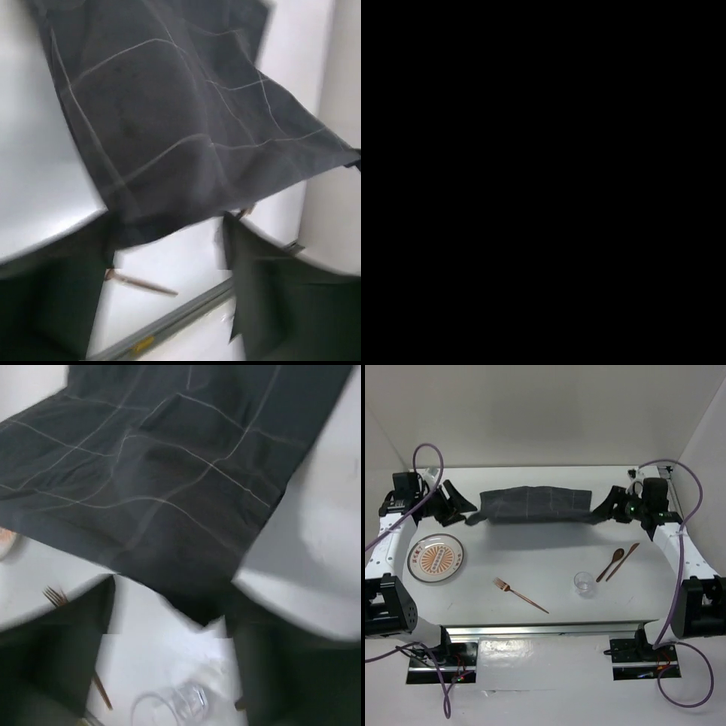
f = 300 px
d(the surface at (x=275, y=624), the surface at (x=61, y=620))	0.063 m
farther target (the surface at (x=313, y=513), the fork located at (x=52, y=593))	The fork located at (x=52, y=593)
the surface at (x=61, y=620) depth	0.087 m
